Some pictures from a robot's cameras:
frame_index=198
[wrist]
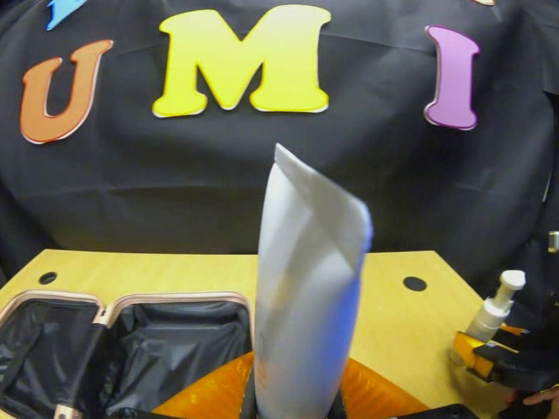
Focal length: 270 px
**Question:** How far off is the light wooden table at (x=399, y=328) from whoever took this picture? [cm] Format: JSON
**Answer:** {"estimate_cm": 34.7}

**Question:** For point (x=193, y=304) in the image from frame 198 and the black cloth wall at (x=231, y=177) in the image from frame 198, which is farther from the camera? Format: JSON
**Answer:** {"estimate": "black cloth wall at (x=231, y=177) in the image from frame 198"}

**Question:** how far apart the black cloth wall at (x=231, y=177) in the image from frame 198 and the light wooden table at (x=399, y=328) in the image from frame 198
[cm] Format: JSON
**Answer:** {"estimate_cm": 42.5}

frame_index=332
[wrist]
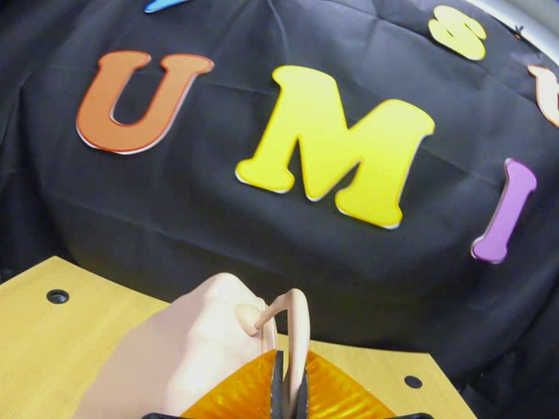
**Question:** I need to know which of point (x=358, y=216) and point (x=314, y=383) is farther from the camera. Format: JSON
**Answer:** {"estimate": "point (x=358, y=216)"}

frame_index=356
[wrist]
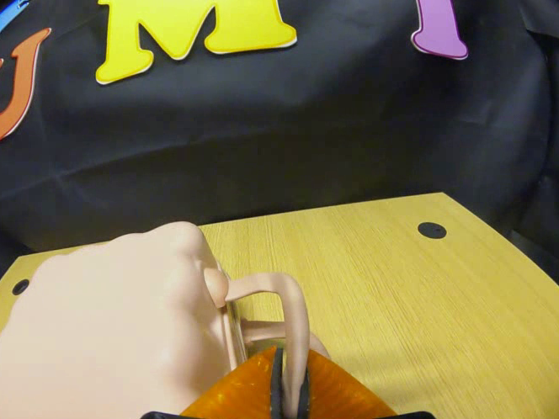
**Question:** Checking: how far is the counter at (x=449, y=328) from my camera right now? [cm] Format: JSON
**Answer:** {"estimate_cm": 24.0}

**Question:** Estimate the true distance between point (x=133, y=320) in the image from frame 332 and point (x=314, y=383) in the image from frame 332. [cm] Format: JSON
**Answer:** {"estimate_cm": 50.7}

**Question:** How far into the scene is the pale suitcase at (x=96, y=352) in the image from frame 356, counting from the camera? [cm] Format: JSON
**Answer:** {"estimate_cm": 10.4}

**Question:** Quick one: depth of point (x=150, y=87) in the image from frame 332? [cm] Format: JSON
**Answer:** {"estimate_cm": 47.6}

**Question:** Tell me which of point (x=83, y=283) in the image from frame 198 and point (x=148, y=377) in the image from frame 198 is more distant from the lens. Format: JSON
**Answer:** {"estimate": "point (x=83, y=283) in the image from frame 198"}

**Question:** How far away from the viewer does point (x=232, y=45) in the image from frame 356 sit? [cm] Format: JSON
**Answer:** {"estimate_cm": 35.9}

